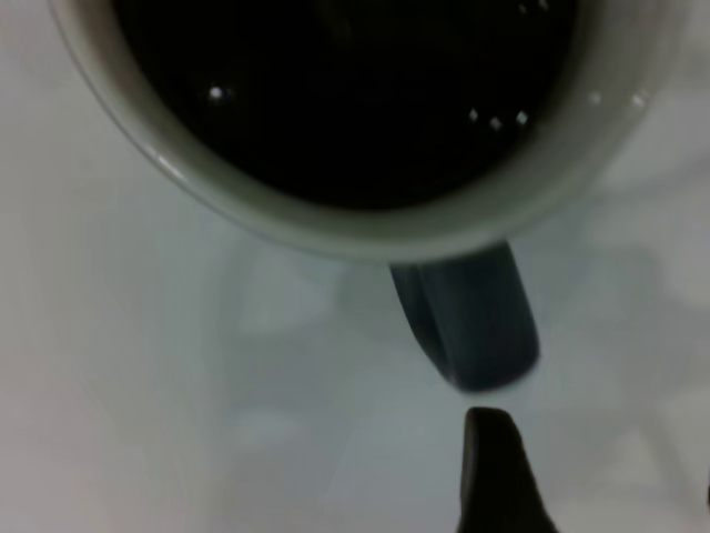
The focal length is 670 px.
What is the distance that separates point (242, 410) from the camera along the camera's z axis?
0.675ft

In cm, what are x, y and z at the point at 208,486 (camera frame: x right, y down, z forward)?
(-4.4, 6.7, 21.0)

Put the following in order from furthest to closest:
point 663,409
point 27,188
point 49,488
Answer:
point 663,409 > point 49,488 > point 27,188

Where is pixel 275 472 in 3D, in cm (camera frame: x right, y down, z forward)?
(-2.3, 6.3, 21.2)

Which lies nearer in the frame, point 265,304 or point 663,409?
point 265,304

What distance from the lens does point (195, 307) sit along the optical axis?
0.196 meters

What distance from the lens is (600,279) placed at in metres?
0.210

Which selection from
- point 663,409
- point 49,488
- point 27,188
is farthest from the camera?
point 663,409

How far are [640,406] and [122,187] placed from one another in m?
0.175

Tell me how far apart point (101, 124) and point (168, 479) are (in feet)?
0.350

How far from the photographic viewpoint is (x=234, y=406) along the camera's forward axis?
20.5 centimetres

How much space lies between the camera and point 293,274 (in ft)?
0.648

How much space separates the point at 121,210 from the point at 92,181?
0.011 m

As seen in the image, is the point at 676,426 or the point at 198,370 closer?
the point at 198,370

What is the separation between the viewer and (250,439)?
20.8 centimetres

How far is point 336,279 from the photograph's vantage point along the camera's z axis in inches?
7.86

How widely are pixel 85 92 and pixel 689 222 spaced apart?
7.06 inches

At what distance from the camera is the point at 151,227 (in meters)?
0.189

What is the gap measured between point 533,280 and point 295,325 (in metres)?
0.074

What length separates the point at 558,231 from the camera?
8.05 inches

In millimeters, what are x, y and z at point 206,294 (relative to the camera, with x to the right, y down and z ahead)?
(-41, 7, 196)

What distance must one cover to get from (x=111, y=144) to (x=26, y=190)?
0.026 m

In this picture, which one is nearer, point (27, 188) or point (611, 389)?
point (27, 188)
